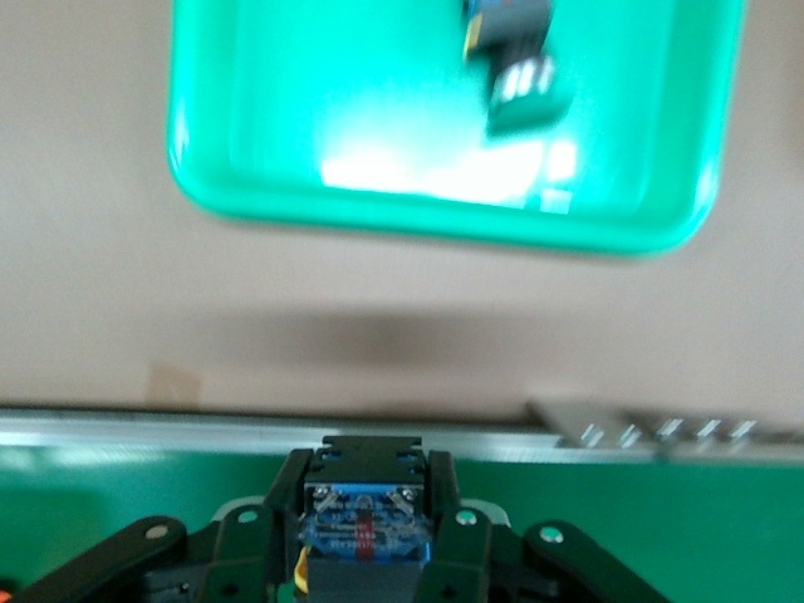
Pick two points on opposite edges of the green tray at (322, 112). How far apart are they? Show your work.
Real size ≈ 25.2 cm
Edge pixels: (168, 126), (724, 126)
Size in pixels = 724 - 168 = 556 px
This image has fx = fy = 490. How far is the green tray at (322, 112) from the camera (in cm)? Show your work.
Distance = focal length * real size / size in pixels = 490 * 25.2 / 556 = 22.2 cm
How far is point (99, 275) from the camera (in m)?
0.26
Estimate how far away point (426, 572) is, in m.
0.09
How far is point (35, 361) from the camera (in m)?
0.26
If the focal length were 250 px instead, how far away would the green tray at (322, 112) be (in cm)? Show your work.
Distance = focal length * real size / size in pixels = 250 * 25.2 / 556 = 11.3 cm
